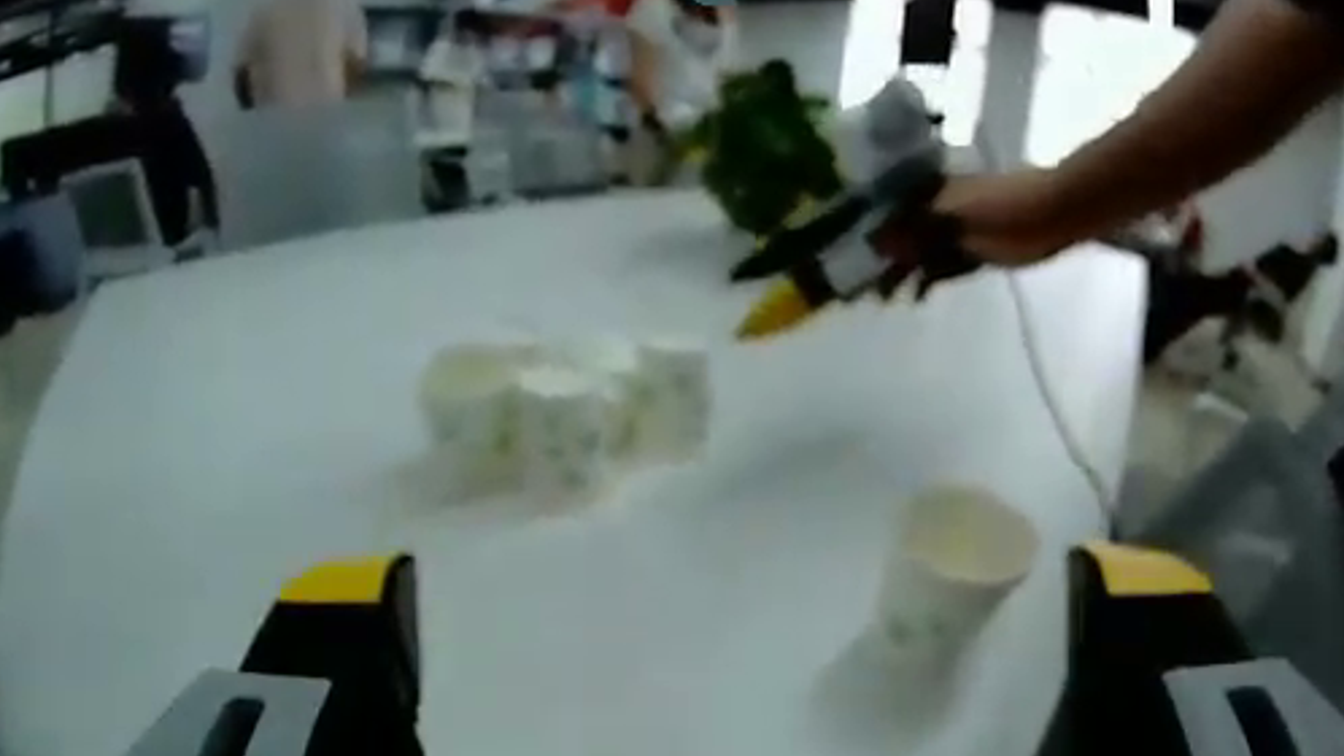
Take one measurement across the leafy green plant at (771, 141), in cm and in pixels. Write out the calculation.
Actual size ≈ 22.7 cm
Edge pixels: (704, 185), (827, 106)
Apparent size = √((827 - 704)² + (185 - 106)²) = 146 px
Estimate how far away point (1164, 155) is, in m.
0.258
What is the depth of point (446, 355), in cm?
36.0
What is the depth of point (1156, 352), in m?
2.527
